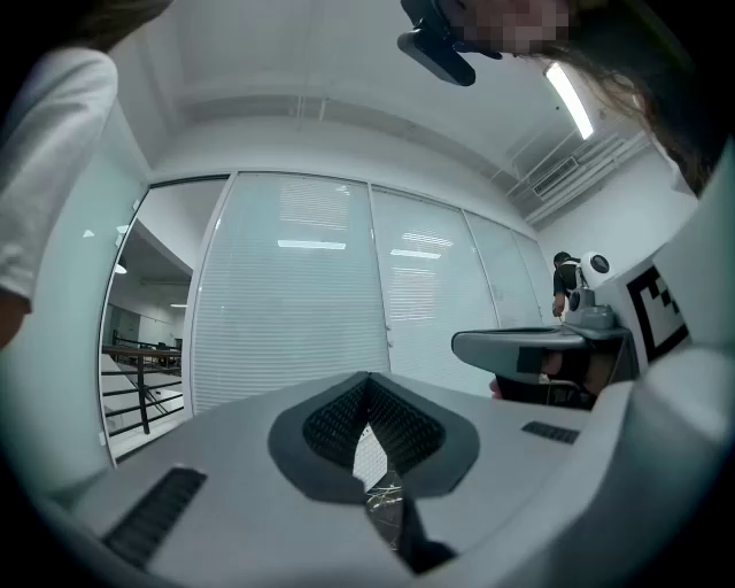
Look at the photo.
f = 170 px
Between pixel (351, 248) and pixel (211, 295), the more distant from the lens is pixel (351, 248).
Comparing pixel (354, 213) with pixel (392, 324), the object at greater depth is pixel (354, 213).
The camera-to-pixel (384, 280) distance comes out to 1089 mm.
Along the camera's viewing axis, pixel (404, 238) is 1260 mm out.
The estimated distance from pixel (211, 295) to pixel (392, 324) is 1026 mm.
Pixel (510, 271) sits 1678 mm from the camera.
